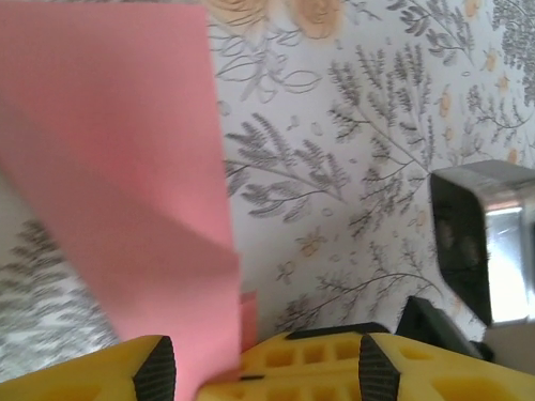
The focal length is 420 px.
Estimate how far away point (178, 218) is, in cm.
13.2
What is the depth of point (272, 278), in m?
0.17
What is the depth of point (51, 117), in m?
0.10
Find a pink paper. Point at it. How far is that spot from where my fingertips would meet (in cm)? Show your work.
Where the fingertips would meet: at (267, 352), depth ≈ 9.4 cm
Pink paper: at (88, 97), depth ≈ 10.9 cm
Forward = object depth − fingertip depth = 10.9 − 9.4 = 1.5 cm
Right of the fingertips ≈ -4.7 cm
Down from the fingertips ≈ -6.1 cm
Straight-line distance = √(forward² + right² + down²) = √(1.5² + (-4.7)² + (-6.1)²) = 7.8 cm
